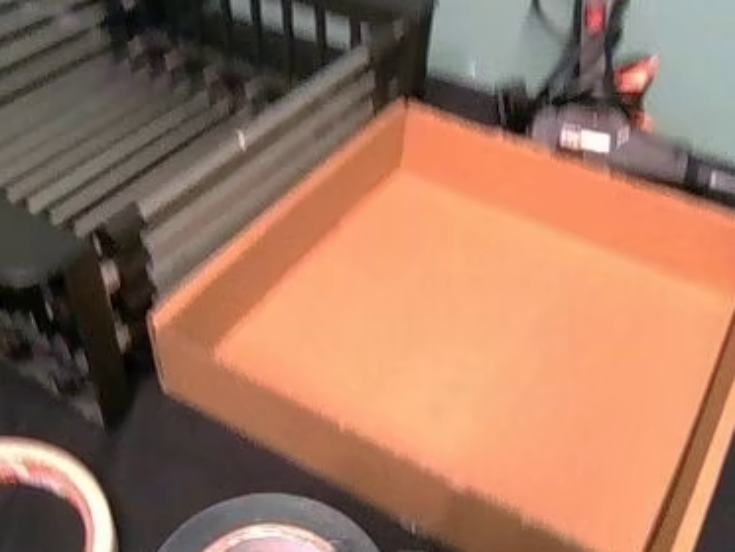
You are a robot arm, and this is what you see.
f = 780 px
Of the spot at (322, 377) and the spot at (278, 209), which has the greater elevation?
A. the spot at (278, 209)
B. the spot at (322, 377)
A. the spot at (278, 209)
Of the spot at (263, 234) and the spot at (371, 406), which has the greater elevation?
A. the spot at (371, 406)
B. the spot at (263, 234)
B. the spot at (263, 234)
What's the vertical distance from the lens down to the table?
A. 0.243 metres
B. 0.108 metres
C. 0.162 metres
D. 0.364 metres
A. 0.243 metres
